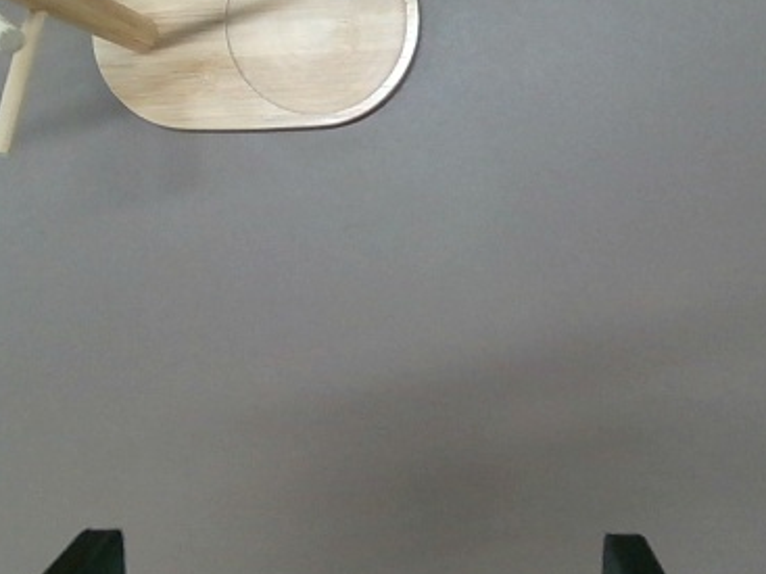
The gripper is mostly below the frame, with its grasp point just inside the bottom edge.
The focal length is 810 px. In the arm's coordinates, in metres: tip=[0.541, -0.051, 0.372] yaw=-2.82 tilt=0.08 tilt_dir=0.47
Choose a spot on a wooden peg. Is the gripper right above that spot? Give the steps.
Wooden peg: at (5, 36)
Going straight down, the gripper lands at: (447, 279)
Error right in the image ≈ -0.136 m
Error up in the image ≈ 0.123 m
Image right, in the arm's axes = (cos(yaw), sin(yaw)) = (cos(-2.82), sin(-2.82)) = (-0.949, -0.316)
Image up, in the arm's axes = (-sin(yaw), cos(yaw)) = (0.316, -0.949)
Move = error right × image right + error up × image up = -0.136 × (-0.949, -0.316) + 0.123 × (0.316, -0.949) = (0.168, -0.074) m
Goal = tip + move = (0.541, -0.051) + (0.168, -0.074) = (0.709, -0.125) m
Length of the move = √(0.168² + (-0.074)²) = 0.184 m
Lined up (within 0.02 m)? 0.184 ≥ 0.02, so no
